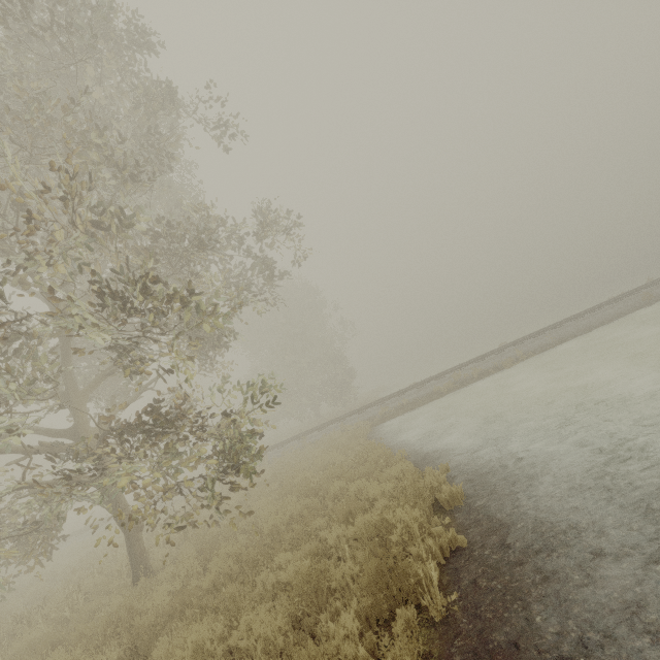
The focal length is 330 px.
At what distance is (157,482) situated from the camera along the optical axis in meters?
5.84

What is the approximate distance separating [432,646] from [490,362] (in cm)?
1923

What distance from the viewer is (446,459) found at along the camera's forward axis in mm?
8648

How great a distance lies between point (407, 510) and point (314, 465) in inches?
351

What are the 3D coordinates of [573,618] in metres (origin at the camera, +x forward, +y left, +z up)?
(3.09, -2.28, -2.70)

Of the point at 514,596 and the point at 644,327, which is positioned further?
the point at 644,327

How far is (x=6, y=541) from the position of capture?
30.2 ft

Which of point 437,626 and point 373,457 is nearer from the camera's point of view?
point 437,626

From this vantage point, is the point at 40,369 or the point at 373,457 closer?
the point at 40,369

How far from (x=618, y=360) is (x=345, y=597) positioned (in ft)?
43.6

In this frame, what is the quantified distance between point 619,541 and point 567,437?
3724mm

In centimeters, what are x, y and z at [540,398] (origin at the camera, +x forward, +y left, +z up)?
(1104, -705, -229)

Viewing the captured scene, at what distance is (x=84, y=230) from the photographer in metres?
5.49

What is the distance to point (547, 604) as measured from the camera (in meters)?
3.33

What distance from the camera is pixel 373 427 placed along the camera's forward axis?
18.5 meters

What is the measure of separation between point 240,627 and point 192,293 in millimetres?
4532

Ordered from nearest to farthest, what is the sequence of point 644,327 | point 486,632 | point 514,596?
point 486,632 → point 514,596 → point 644,327

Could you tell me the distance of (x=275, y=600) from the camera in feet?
16.8

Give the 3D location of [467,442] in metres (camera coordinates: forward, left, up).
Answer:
(9.31, -3.89, -3.19)

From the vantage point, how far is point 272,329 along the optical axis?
29422mm

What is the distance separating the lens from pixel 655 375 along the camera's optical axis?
29.0 feet

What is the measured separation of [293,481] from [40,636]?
21.7 feet

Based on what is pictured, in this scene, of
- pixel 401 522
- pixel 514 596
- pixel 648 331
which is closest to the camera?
pixel 514 596
